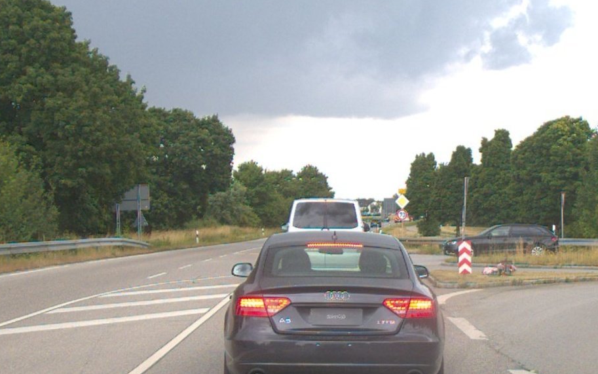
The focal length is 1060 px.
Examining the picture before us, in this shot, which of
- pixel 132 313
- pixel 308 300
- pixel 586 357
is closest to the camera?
pixel 308 300

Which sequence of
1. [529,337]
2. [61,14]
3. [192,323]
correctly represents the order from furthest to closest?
1. [61,14]
2. [192,323]
3. [529,337]

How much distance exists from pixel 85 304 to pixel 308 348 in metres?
11.8

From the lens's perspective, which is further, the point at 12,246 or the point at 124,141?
the point at 124,141

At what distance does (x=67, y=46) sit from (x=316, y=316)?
4595 cm

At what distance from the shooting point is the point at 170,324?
1547 centimetres

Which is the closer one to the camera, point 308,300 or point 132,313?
point 308,300

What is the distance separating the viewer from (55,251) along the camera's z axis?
41.2 metres

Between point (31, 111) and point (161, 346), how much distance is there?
42.6m

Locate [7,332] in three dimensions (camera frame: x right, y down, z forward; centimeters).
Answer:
(-390, 186, 1438)

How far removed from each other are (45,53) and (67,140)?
4.13m

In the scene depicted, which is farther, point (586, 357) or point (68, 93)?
point (68, 93)

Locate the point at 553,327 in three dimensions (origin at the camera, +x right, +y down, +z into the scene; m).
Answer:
(3.70, 1.95, 15.18)

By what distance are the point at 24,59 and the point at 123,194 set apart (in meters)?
7.97

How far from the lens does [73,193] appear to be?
50.5m

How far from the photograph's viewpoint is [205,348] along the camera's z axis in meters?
12.6

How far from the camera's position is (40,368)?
10974 millimetres

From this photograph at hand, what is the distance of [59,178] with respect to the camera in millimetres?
49565

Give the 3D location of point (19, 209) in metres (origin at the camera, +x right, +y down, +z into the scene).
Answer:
(-9.99, 0.76, 38.56)

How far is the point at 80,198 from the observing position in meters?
59.3

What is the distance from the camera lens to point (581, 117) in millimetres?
78362

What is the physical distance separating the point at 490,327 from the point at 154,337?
4.88 metres

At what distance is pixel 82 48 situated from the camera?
5585cm
